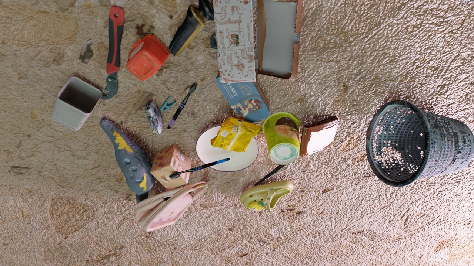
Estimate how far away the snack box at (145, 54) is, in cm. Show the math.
Endpoints: (160, 41), (131, 73)
Real size ≈ 10.6 cm
Size in pixels = sqrt((160 - 131)^2 + (73 - 41)^2) = 43 px
Focal length ≈ 340 px
Depth = focal length * real size / size in pixels = 340 * 10.6 / 43 = 83.8 cm
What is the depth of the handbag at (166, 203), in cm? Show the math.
Endpoints: (134, 214), (207, 187)
Real size ≈ 25.5 cm
Size in pixels = sqrt((207 - 134)^2 + (214 - 187)^2) = 78 px
Depth = focal length * real size / size in pixels = 340 * 25.5 / 78 = 111.2 cm
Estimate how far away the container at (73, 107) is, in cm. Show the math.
Endpoints: (87, 82), (61, 124)
Real size ≈ 13.2 cm
Size in pixels = sqrt((87 - 61)^2 + (124 - 82)^2) = 49 px
Depth = focal length * real size / size in pixels = 340 * 13.2 / 49 = 91.6 cm
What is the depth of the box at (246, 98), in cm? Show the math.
Endpoints: (219, 75), (248, 121)
Real size ≈ 14.1 cm
Size in pixels = sqrt((248 - 219)^2 + (121 - 75)^2) = 54 px
Depth = focal length * real size / size in pixels = 340 * 14.1 / 54 = 88.8 cm
